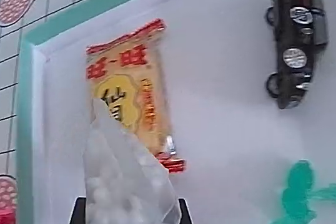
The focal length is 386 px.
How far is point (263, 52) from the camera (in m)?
0.206
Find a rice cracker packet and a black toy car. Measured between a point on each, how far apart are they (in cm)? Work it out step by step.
Rice cracker packet: at (135, 92), depth ~ 20.8 cm
Black toy car: at (297, 37), depth ~ 16.7 cm
Offset across the image ~ 8.0 cm
Depth offset = 20.8 - 16.7 = 4.1 cm
Total distance = sqrt(offset across the image**2 + depth offset**2) = sqrt(8.0**2 + 4.1**2) = 9.0 cm
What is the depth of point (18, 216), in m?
0.220
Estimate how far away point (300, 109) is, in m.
0.185
